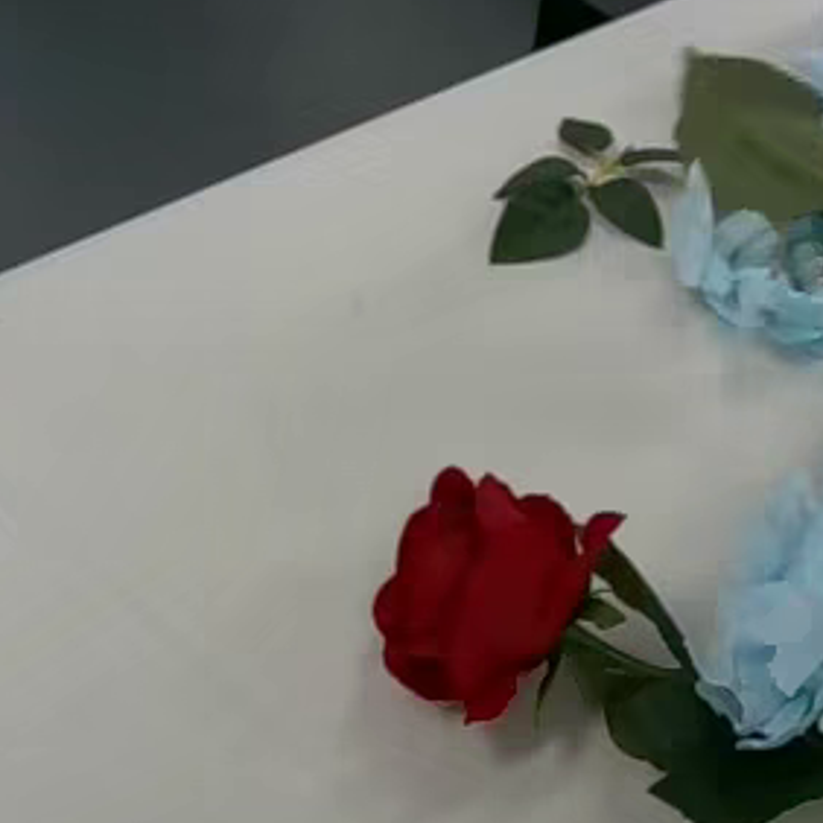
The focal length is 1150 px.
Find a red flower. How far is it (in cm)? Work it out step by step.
Position in the image: (471, 596)
Edges: (427, 696), (526, 498)
Apparent size = sqrt((526 - 427)**2 + (696 - 498)**2) = 221 px
Physical size ~ 7.7 cm
Depth = focal length * physical size / apparent size = 1150 * 7.7 / 221 = 40.1 cm
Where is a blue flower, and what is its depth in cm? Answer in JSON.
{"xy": [809, 284], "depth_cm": 59.0}
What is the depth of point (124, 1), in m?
2.44
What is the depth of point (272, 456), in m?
0.48
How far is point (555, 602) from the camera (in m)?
0.38
